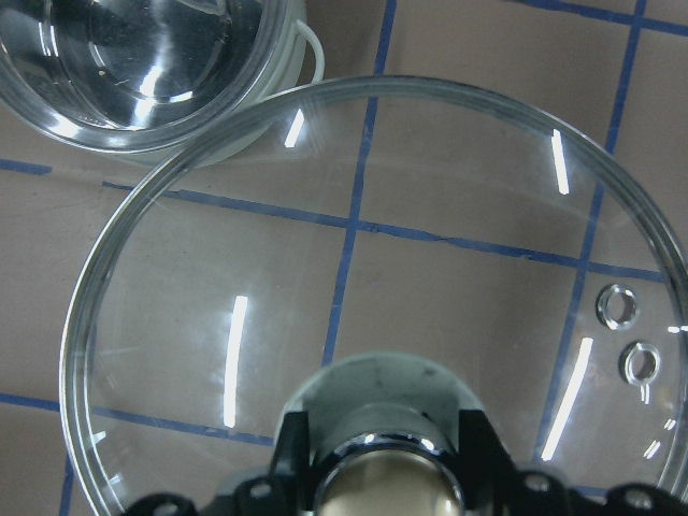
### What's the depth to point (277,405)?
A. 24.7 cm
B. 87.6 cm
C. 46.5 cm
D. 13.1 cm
C. 46.5 cm

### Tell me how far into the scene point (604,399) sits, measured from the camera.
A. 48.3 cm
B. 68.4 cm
A. 48.3 cm

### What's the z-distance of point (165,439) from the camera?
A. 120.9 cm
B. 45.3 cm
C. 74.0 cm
B. 45.3 cm

